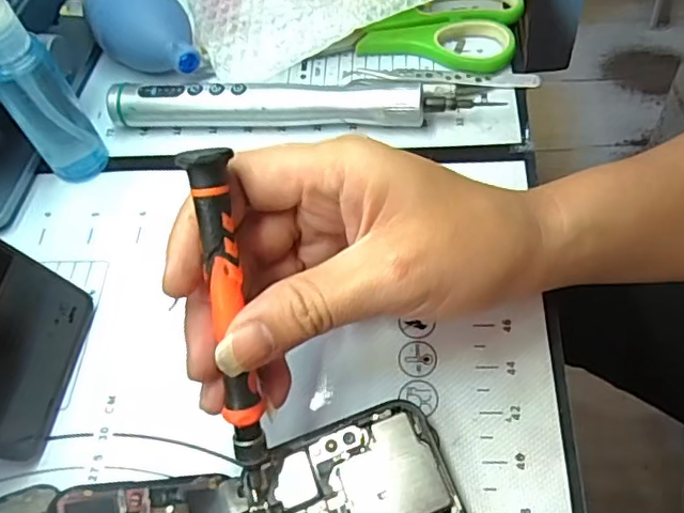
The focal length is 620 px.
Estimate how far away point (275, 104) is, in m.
0.325
